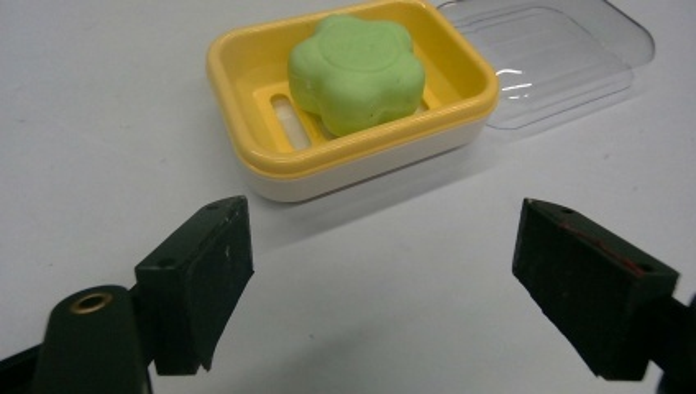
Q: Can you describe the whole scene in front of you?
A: A yellow and white dish holding a green, flower-shaped soap rests on a plain whitish surface. A clear lid lies beside the dish at the upper right. My two dark gripper fingers are open at the lower left and lower right of the view.
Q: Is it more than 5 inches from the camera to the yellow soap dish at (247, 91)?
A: yep
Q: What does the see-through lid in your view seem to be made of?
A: Clear plastic.
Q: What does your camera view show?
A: A green flower-shaped bar of soap sits in a yellow and white dish on a pale surface, with my dark gripper fingers in the foreground.
